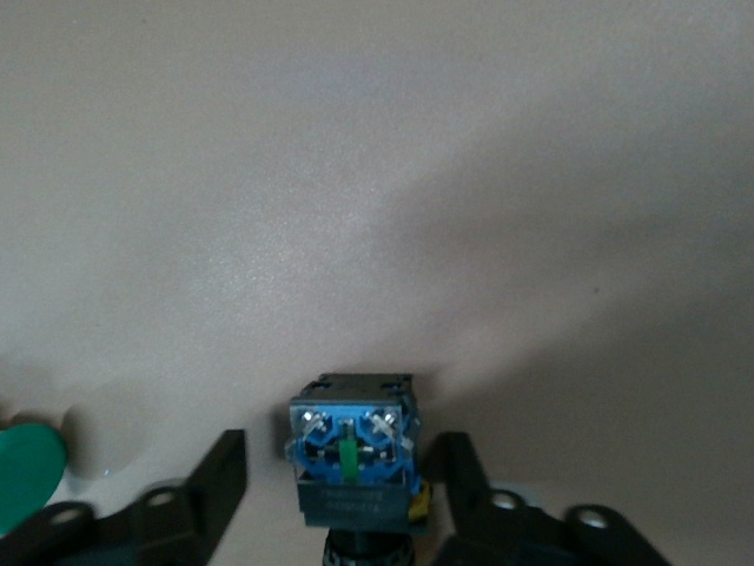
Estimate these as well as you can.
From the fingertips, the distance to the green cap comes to 0.117 metres.
